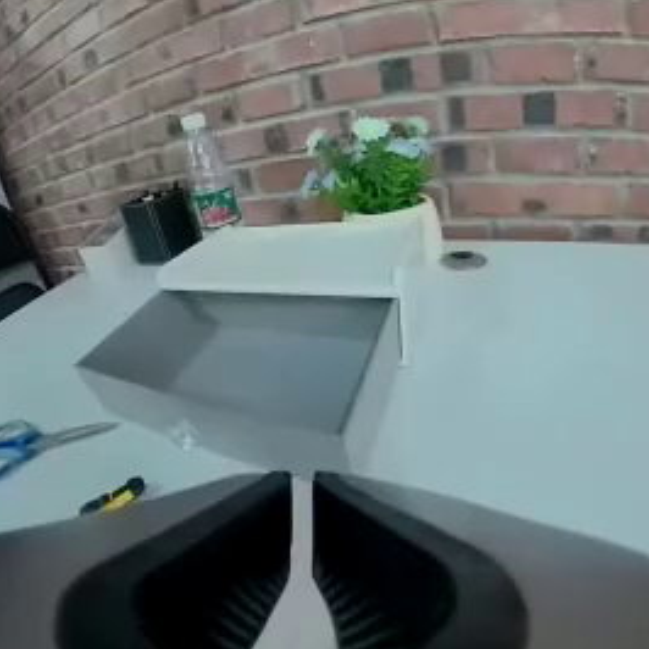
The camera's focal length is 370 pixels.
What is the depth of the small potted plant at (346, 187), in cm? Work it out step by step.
Physical size ~ 13.8 cm
Opposite edges: (303, 187), (423, 187)
Size in pixels = 423 - 303 = 120 px
Distance from the camera = focal length * physical size / size in pixels = 370 * 13.8 / 120 = 42.5 cm
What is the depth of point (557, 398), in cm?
22.3
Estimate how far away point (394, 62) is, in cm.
42.3
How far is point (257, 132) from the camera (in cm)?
54.3
